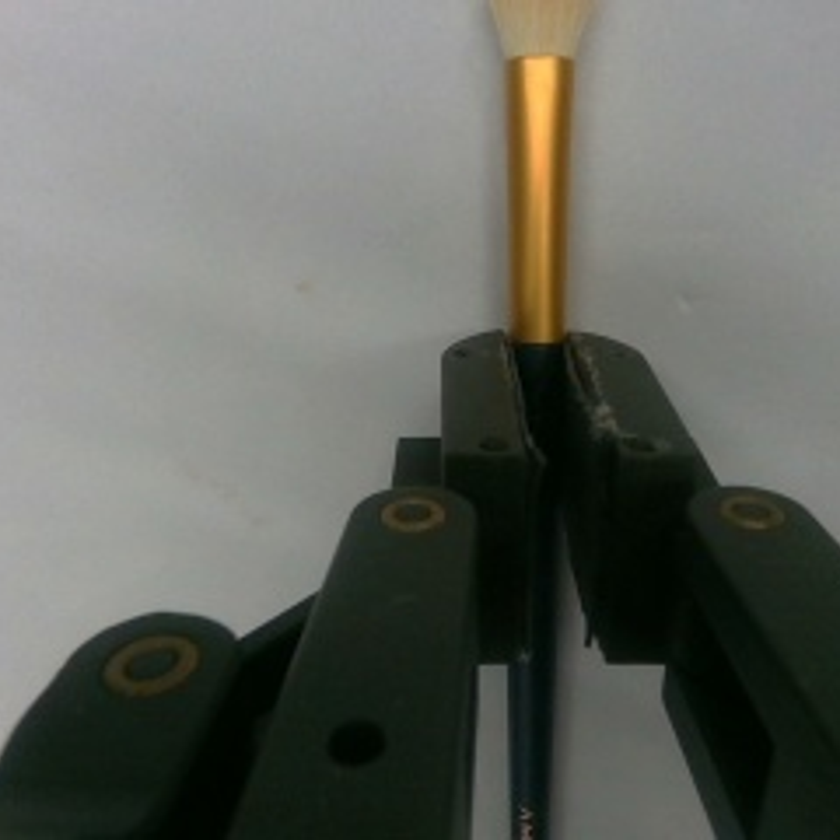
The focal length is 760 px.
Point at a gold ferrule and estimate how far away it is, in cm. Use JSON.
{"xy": [537, 71], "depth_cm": 9.1}
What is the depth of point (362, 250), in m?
0.105
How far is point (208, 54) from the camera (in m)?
0.100
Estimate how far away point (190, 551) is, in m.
0.118
